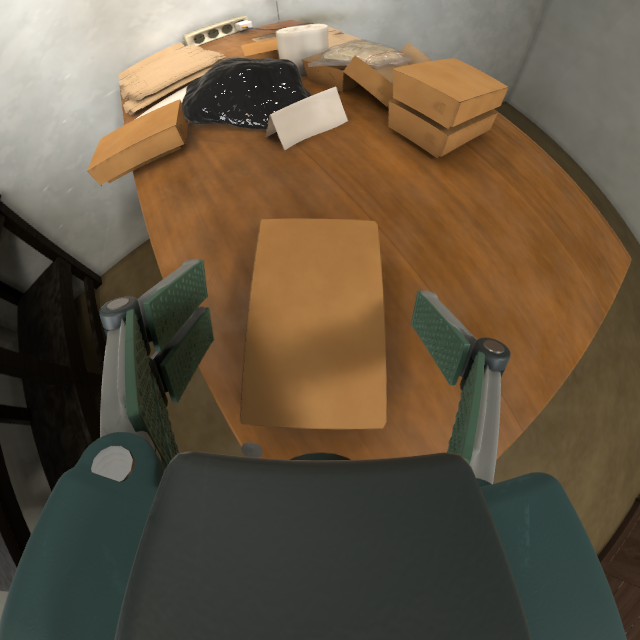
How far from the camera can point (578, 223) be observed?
0.276 m

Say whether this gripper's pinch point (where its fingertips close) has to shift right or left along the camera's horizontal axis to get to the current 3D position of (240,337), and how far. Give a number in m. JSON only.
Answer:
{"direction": "left", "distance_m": 0.065}

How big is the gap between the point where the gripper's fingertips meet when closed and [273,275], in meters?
0.047

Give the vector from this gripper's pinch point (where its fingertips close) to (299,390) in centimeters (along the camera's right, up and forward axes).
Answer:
(-0.8, -5.2, 0.2)

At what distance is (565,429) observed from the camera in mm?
840

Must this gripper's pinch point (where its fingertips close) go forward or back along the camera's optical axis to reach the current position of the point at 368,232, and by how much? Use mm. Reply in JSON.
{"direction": "forward", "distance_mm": 37}

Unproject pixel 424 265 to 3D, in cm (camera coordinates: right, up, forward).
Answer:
(10.2, 5.3, 25.8)

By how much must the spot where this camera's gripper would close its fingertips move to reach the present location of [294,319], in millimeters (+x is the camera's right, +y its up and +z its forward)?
(-12, -6, 16)

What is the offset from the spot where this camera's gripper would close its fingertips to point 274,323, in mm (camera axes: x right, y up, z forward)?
(-26, -8, 15)

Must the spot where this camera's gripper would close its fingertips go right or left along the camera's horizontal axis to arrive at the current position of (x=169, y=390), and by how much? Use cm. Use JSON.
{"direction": "left", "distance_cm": 7.4}

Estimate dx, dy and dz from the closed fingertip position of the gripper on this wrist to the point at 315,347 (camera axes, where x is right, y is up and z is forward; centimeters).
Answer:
(0.2, -2.4, 1.0)

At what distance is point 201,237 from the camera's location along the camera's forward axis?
0.910 ft

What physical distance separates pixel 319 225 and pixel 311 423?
0.148 metres

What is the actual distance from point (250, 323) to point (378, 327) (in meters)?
0.088

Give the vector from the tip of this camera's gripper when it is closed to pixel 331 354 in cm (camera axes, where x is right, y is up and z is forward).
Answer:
(1.3, -2.9, 0.9)

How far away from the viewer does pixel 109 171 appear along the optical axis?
0.298m

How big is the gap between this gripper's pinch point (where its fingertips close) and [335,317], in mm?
23

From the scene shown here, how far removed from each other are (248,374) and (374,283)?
109 millimetres

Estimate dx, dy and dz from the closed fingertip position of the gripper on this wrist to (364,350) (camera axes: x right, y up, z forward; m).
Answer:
(0.035, -0.026, 0.010)

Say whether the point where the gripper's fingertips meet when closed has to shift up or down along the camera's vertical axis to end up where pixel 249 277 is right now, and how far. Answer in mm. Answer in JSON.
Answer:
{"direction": "up", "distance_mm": 34}
